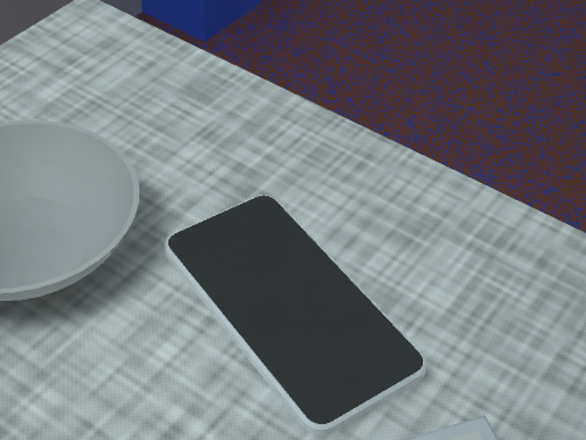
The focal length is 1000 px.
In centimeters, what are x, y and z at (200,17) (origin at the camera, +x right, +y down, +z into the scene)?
(-18.3, -40.2, 201.1)

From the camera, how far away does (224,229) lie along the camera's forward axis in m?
0.560

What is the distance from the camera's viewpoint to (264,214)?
0.569m

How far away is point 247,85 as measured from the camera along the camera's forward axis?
665 millimetres

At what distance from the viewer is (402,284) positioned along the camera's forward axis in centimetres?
54.6

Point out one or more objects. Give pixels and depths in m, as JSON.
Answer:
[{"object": "phone", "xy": [296, 313], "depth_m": 0.519}, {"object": "bowl", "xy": [12, 210], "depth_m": 0.573}]

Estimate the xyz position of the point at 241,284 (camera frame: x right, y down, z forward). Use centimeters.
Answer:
(-2.7, 3.4, 53.2)

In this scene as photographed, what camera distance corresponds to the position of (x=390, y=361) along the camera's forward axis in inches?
19.65

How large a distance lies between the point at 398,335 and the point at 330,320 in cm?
3.6

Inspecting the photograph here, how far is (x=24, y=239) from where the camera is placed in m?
0.557

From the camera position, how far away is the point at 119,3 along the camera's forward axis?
2.042m

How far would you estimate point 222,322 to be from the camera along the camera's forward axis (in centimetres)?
51.9
